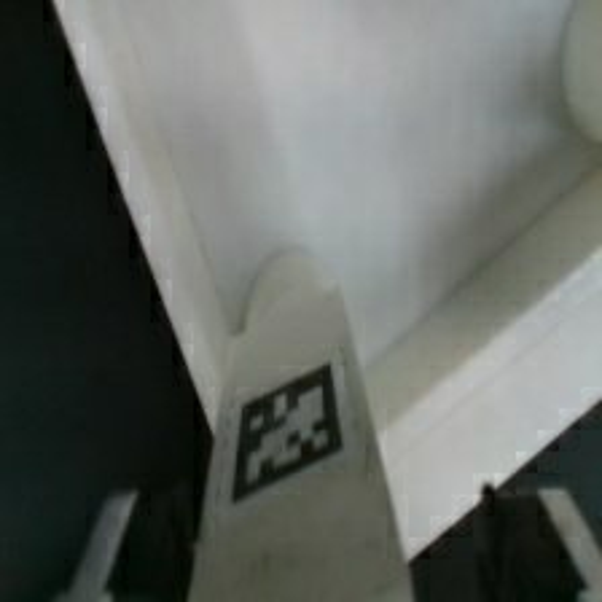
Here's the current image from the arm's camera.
Q: Tell me the distance from the viewpoint to the spot at pixel (436, 525). In inches, please. Number only.
A: 5.2
Q: Which object, the spot at pixel (313, 369) or the spot at pixel (294, 533), has more distance to the camera?
A: spot at pixel (313, 369)
Q: The spot at pixel (291, 415) or the spot at pixel (356, 173), farther from camera?
A: spot at pixel (356, 173)
Q: So how far away from us is the spot at pixel (4, 468) in this picture? In inches, please. Number only.
A: 6.0
Q: How far is the spot at pixel (127, 184) from where the picture was taken? In inches, please. Number only.
A: 4.3
Q: Give me the direct distance from the spot at pixel (294, 533) to the spot at pixel (127, 184). In inches, please. Number only.
A: 2.7
